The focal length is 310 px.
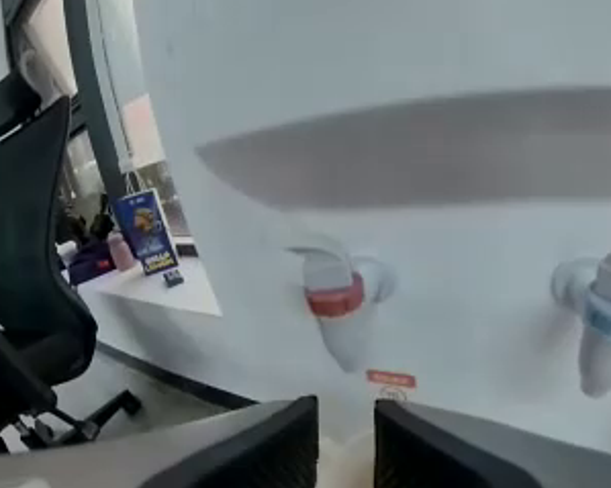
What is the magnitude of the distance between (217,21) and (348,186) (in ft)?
0.294

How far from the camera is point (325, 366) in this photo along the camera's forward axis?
0.667ft

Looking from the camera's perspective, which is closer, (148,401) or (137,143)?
(148,401)

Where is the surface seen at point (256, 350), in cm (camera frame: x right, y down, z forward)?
(-3.4, 7.2, 20.5)

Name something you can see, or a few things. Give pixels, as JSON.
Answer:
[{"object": "smooth white water dispenser", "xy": [507, 43]}]

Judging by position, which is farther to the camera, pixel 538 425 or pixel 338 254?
pixel 538 425

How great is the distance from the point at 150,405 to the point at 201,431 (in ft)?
3.818

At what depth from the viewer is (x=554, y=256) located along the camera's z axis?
0.112 metres

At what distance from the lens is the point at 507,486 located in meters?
0.045

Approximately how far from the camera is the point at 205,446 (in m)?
0.063

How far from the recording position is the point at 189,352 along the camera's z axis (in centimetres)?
86.0

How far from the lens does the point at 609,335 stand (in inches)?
2.73

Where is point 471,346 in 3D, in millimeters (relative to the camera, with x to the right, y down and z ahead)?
(91, 57, 150)

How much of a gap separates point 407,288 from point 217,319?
0.631 m

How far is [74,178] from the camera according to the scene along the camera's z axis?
1.602 m

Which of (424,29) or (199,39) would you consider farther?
(199,39)

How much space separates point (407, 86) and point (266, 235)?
0.107 meters

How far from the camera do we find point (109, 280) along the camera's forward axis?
1.135 m
